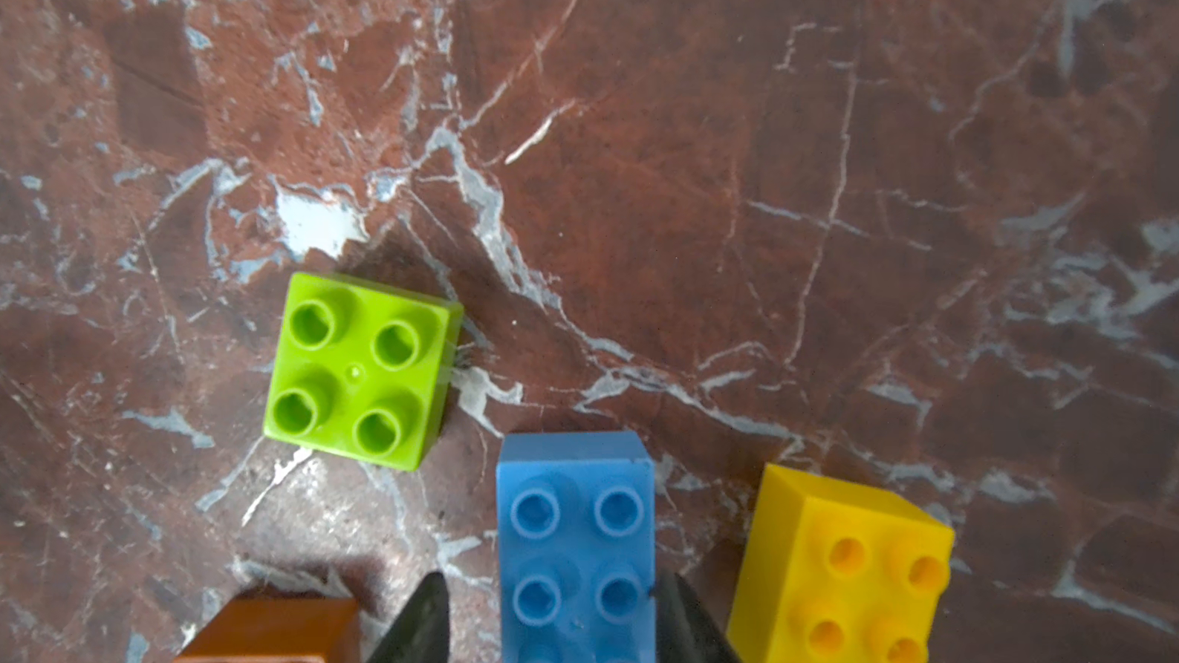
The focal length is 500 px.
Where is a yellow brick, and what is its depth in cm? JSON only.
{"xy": [850, 601], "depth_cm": 10.2}
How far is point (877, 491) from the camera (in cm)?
11.6
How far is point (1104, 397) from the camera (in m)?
0.12
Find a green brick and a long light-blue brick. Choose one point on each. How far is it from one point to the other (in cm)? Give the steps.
Green brick: at (357, 367), depth: about 9.8 cm
Long light-blue brick: at (576, 516), depth: about 9.7 cm
Offset in the image plane: about 5.0 cm
Depth offset = 9.8 - 9.7 = 0.1 cm
Distance = sqrt(offset in the image plane^2 + depth offset^2) = sqrt(5.0^2 + 0.1^2) = 5.0 cm
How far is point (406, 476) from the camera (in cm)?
12.0
